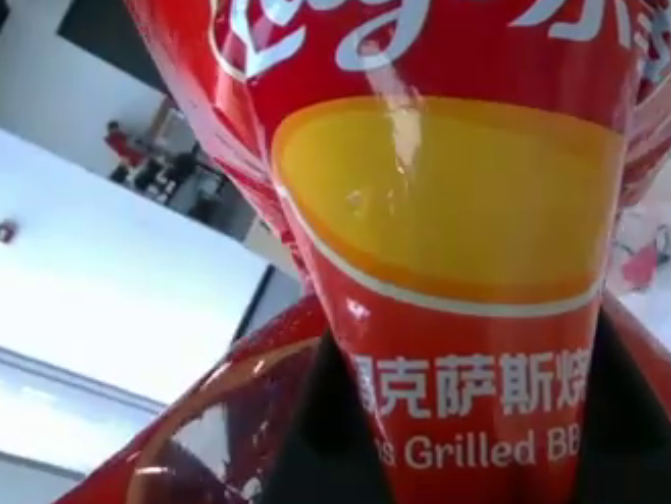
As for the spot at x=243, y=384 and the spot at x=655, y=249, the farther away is the spot at x=655, y=249.
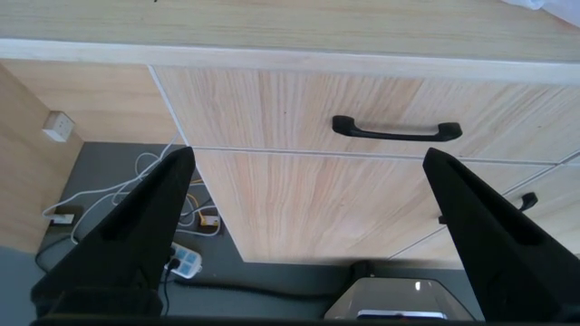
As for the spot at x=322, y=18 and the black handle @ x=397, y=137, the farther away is the black handle @ x=397, y=137.
